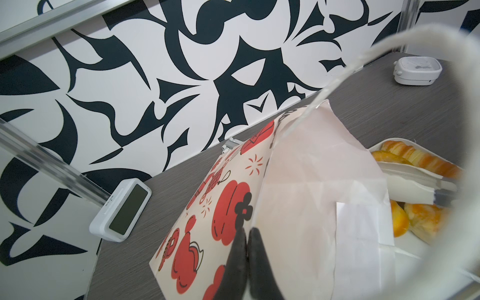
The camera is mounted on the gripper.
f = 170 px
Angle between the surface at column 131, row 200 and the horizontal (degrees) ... 88 degrees
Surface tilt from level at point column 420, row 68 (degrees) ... 9 degrees
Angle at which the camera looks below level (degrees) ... 41 degrees
